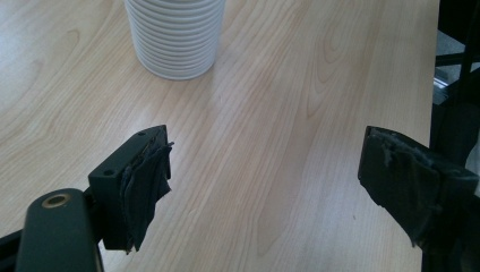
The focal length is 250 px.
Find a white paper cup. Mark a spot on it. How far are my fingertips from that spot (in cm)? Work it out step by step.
Where the fingertips would meet: pixel (260, 152), depth ≈ 11.4 cm
White paper cup: pixel (176, 25), depth ≈ 16.4 cm
Ahead = object depth - fingertip depth = 16.4 - 11.4 = 5.0 cm
Right of the fingertips ≈ -5.2 cm
Down from the fingertips ≈ -8.1 cm
Total distance = sqrt(ahead^2 + right^2 + down^2) = sqrt(5.0^2 + (-5.2)^2 + (-8.1)^2) = 10.8 cm
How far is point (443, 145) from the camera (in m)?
0.27
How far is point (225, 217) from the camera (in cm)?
17.9
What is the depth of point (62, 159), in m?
0.17
